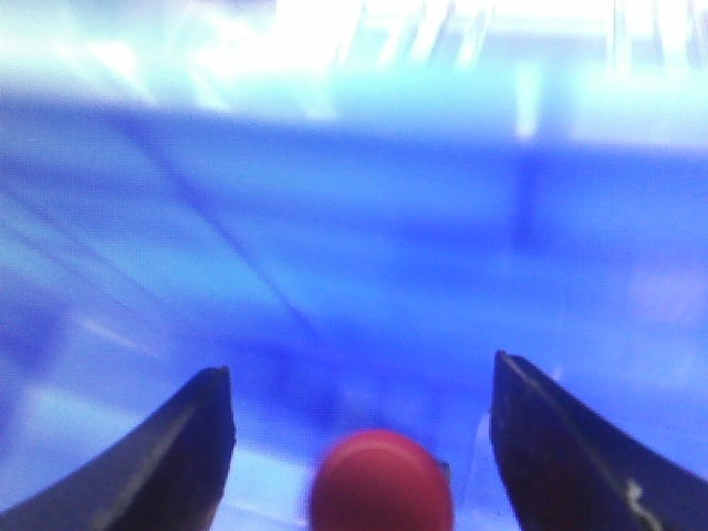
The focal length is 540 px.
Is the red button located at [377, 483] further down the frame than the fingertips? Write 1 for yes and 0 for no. 1
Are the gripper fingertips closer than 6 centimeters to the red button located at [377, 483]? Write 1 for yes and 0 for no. 1
